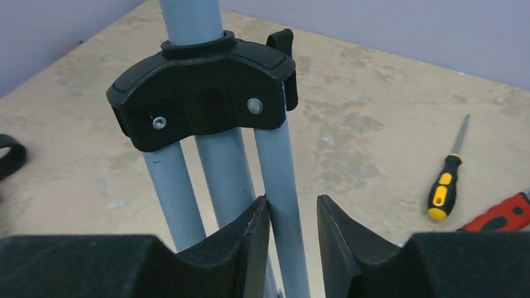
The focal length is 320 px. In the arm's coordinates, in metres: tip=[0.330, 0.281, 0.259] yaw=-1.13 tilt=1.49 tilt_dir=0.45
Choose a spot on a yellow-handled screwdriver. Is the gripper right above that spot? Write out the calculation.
Yellow-handled screwdriver: pixel (446, 191)
Where the gripper would land: (292, 203)
Offset right in the picture ≈ 0.177 m
Offset up in the picture ≈ 0.129 m
Picture right, in the arm's axes = (cos(yaw), sin(yaw)) = (cos(-1.13), sin(-1.13)) = (0.427, -0.904)
Picture up, in the arm's axes = (-sin(yaw), cos(yaw)) = (0.904, 0.427)
Move = offset right × picture right + offset up × picture up = 0.177 × (0.427, -0.904) + 0.129 × (0.904, 0.427) = (0.192, -0.105) m
Goal = tip + move = (0.330, 0.281) + (0.192, -0.105) = (0.522, 0.176) m
Length of the move = √(0.192² + (-0.105)²) = 0.219 m
Lined up (within 0.02 m)? 0.219 ≥ 0.02, so no
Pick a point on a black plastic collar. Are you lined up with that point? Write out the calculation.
Black plastic collar: pixel (201, 95)
Where the gripper would land: (292, 203)
Offset right in the picture ≈ -0.029 m
Offset up in the picture ≈ 0.008 m
Picture right, in the arm's axes = (cos(yaw), sin(yaw)) = (cos(-1.13), sin(-1.13)) = (0.427, -0.904)
Picture up, in the arm's axes = (-sin(yaw), cos(yaw)) = (0.904, 0.427)
Move = offset right × picture right + offset up × picture up = -0.029 × (0.427, -0.904) + 0.008 × (0.904, 0.427) = (-0.005, 0.030) m
Goal = tip + move = (0.330, 0.281) + (-0.005, 0.030) = (0.325, 0.311) m
Length of the move = √((-0.005)² + 0.030²) = 0.030 m
Lined up (within 0.02 m)? 0.030 ≥ 0.02, so no
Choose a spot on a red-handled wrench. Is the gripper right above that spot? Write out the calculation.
Red-handled wrench: pixel (507, 213)
Where the gripper would land: (292, 203)
Offset right in the picture ≈ 0.248 m
Offset up in the picture ≈ 0.106 m (measured in the arm's xy plane; from this camera angle, the point appears below the landing spot)
Picture right, in the arm's axes = (cos(yaw), sin(yaw)) = (cos(-1.13), sin(-1.13)) = (0.427, -0.904)
Picture up, in the arm's axes = (-sin(yaw), cos(yaw)) = (0.904, 0.427)
Move = offset right × picture right + offset up × picture up = 0.248 × (0.427, -0.904) + 0.106 × (0.904, 0.427) = (0.202, -0.179) m
Goal = tip + move = (0.330, 0.281) + (0.202, -0.179) = (0.532, 0.102) m
Length of the move = √(0.202² + (-0.179)²) = 0.270 m
Lined up (within 0.02 m)? 0.270 ≥ 0.02, so no
